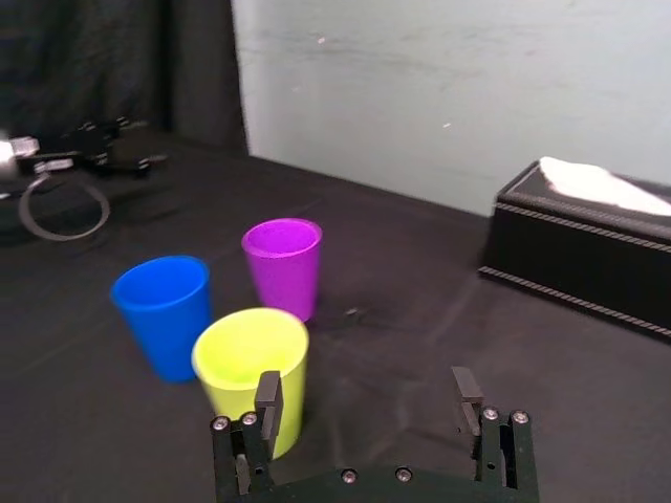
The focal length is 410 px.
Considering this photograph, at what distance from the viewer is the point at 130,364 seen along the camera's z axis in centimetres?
33.5

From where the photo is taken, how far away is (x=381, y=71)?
2.780 feet

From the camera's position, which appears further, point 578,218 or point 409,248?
point 409,248

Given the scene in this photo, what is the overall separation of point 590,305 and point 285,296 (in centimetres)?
27.7

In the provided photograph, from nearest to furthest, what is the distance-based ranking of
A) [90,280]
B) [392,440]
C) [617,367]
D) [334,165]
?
[392,440] → [617,367] → [90,280] → [334,165]

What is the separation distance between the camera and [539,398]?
0.303 metres

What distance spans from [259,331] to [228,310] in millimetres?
127

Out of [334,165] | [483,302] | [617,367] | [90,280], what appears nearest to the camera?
[617,367]

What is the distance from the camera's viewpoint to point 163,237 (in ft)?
1.695

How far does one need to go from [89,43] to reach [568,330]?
3.127 feet

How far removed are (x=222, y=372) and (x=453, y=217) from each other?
15.46 inches

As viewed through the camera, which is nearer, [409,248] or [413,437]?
[413,437]

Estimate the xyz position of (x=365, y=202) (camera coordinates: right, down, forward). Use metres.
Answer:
(0.037, -0.081, 0.601)

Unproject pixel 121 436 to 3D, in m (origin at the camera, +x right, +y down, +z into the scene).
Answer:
(-0.149, 0.122, 0.278)

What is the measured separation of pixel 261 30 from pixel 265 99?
0.158 m

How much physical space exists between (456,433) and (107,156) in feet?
1.508

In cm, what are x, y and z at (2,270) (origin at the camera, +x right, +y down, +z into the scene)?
(-37.2, 1.4, 45.2)

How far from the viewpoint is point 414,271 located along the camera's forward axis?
0.447 m

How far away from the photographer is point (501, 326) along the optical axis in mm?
371

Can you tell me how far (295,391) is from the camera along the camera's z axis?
0.244 metres

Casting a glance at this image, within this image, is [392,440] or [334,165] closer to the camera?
[392,440]

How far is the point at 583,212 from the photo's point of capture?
1.154 feet

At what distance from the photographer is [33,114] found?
2.543ft
